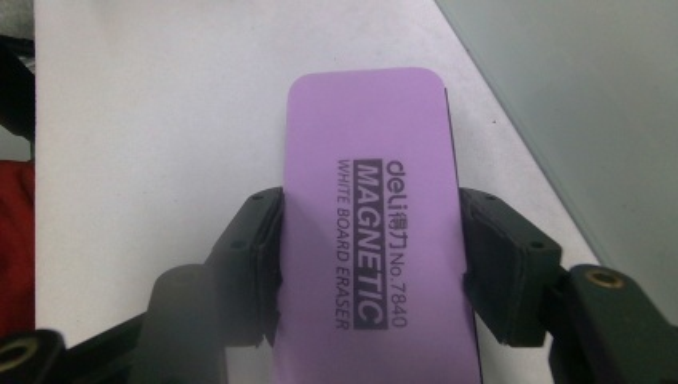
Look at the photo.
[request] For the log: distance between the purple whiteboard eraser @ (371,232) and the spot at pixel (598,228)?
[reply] ~8.0 centimetres.
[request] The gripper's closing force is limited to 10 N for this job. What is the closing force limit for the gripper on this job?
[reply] The gripper's closing force is limited to 10 N.
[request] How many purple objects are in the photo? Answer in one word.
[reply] One
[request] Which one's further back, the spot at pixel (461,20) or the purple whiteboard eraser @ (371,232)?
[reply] The spot at pixel (461,20).
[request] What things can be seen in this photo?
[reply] A purple magnetic whiteboard eraser between dark gripper fingers, a white surface, a grey surface on the right and something red at the left edge.
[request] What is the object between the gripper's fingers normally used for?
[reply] Wiping a whiteboard clean
